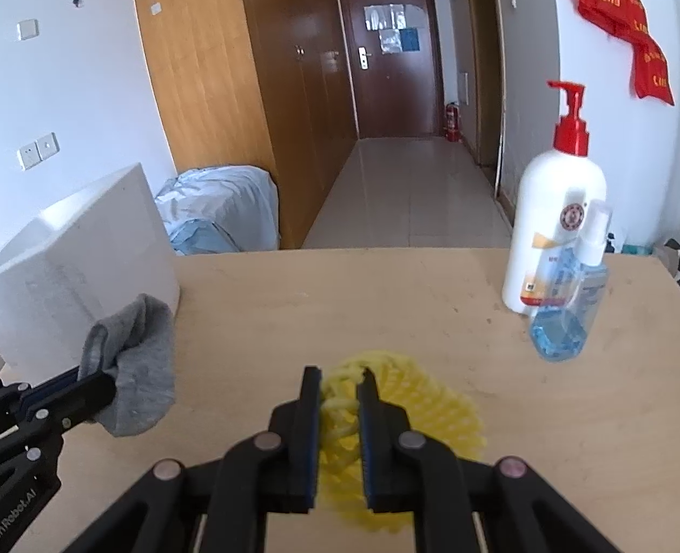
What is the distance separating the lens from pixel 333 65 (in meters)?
2.534

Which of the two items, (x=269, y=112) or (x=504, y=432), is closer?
(x=504, y=432)

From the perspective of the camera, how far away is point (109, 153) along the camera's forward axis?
3.600 ft

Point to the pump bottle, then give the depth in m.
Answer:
(553, 225), 0.202 m

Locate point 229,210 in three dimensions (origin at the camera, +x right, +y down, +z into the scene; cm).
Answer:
(-43.7, -26.4, 124.3)

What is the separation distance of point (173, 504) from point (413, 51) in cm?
393.1

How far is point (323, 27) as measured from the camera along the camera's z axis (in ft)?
7.150

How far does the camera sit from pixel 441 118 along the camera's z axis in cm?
336.8

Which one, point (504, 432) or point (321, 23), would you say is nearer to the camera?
point (504, 432)

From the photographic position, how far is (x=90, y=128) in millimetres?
971

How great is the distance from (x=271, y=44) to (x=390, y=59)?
2.310 meters

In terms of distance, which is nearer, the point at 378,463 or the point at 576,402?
the point at 378,463

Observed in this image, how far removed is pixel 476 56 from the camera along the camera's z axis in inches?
79.77

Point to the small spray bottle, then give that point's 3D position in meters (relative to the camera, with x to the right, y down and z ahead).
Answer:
(575,302), at (0.164, 0.016, 0.188)

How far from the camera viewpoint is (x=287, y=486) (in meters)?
0.063

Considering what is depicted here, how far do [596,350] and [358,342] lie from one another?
21.0 cm

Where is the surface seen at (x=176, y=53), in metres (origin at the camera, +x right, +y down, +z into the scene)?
(-0.769, -1.068, 1.163)

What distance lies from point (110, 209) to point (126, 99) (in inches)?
56.77

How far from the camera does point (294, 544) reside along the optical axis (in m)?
0.143

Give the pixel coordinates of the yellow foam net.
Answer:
(391, 400)
